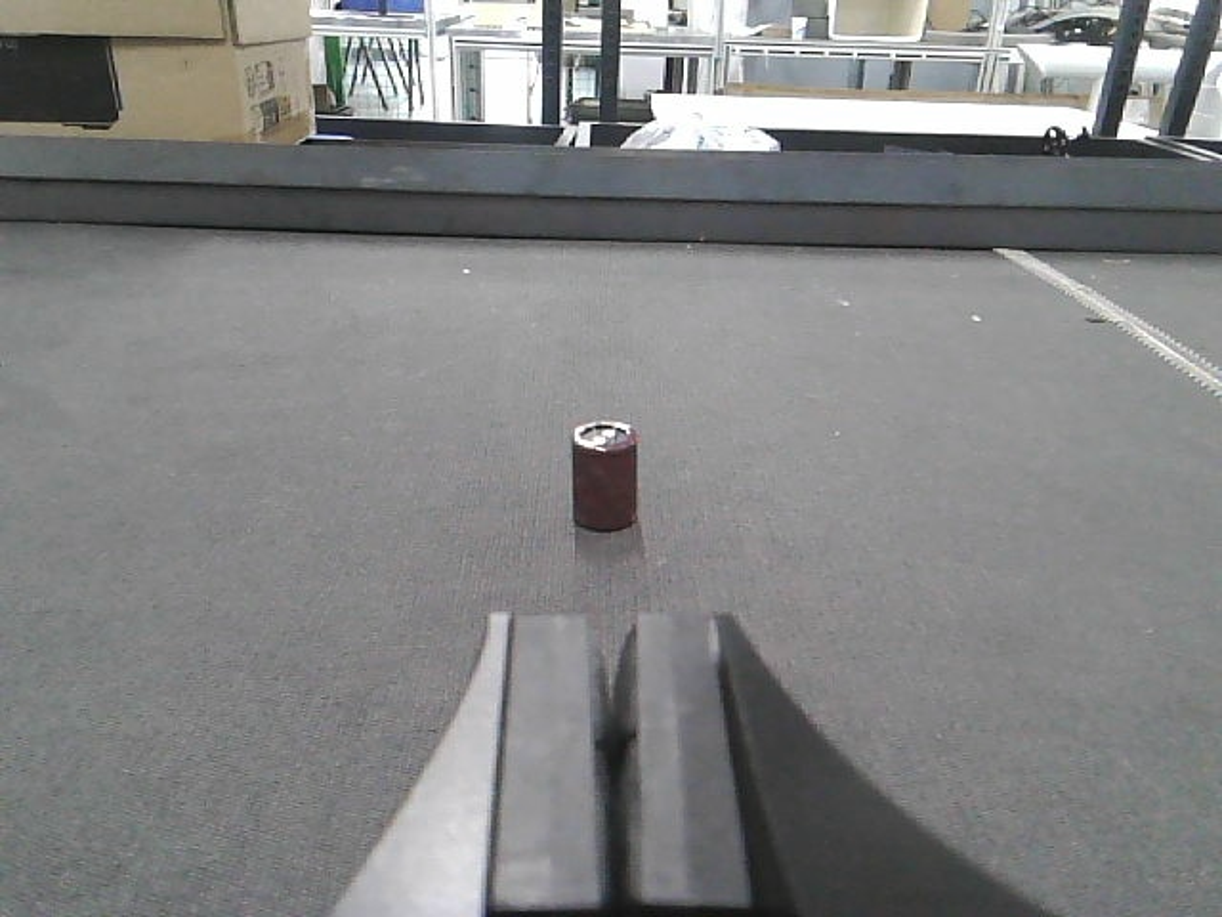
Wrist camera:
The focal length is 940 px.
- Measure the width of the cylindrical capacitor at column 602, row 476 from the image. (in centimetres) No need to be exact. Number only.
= 3
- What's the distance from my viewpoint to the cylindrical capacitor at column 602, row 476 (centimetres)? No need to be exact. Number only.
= 42
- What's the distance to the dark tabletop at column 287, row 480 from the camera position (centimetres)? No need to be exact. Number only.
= 47
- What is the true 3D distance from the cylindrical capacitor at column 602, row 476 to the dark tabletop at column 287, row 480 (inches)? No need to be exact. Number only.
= 6
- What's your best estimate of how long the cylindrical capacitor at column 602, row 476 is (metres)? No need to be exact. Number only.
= 0.05
